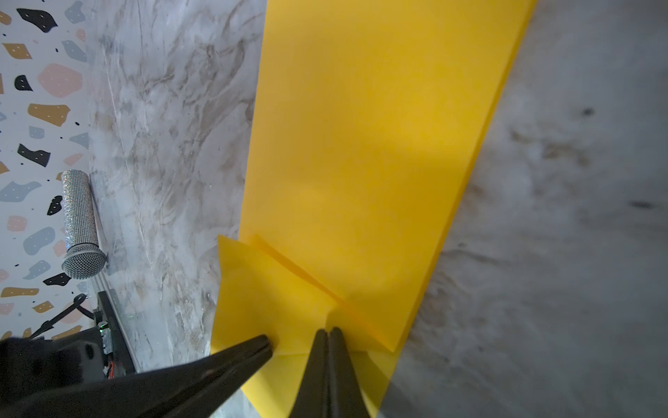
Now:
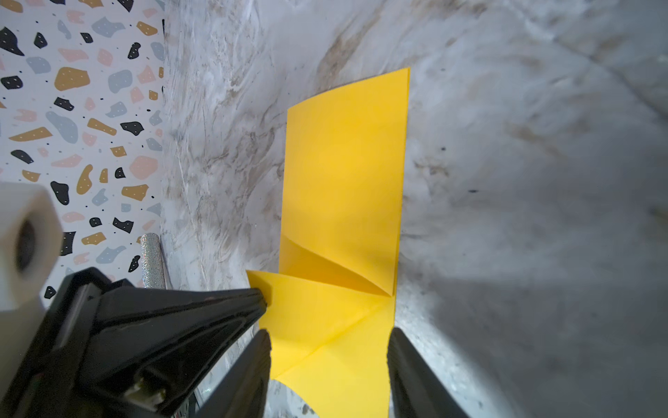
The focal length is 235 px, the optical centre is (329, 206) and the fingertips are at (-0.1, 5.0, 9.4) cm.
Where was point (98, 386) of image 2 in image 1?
out of view
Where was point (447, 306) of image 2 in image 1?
[527, 380]
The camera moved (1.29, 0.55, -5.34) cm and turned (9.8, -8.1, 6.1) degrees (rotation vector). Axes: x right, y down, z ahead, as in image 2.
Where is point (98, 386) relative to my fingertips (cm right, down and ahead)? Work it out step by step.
In image 1: out of view, so can't triangulate
Depth ~ 9.9 cm
Right of the camera ~ -9.8 cm
Down from the camera ~ 7.1 cm
From the fingertips = (right, down, depth) - fingertips = (-9.8, 7.1, 9.9) - (-0.1, 5.0, 9.4) = (-9.7, 2.1, 0.5) cm
Is that point where the fingertips would close? no
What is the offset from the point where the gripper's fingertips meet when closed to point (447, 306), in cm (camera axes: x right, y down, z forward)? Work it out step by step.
In image 1: (527, 380)
Lens distortion: small
Corrected for the turn = (527, 380) rotated by (-9.8, 8.1, -6.1) degrees = (664, 458)
Disparity in x = 664 - 447 = 217 px
Pixels from centre = 664 - 329 = 335 px
Depth = (focal length * move right - pixels from centre * move ahead) / disparity = (235 * 1.29 - 335 * (-5.34)) / 217 = (303.15 - (-1788.9)) / 217 = 2092.05 / 217 = 9.6 cm
Right of the camera ~ 4.8 cm
Down from the camera ~ 3.8 cm
From the fingertips = (right, down, depth) - fingertips = (4.8, 3.8, 9.6) - (-0.1, 5.0, 9.4) = (4.9, -1.2, 0.2) cm
Is that point where the fingertips would close? maybe
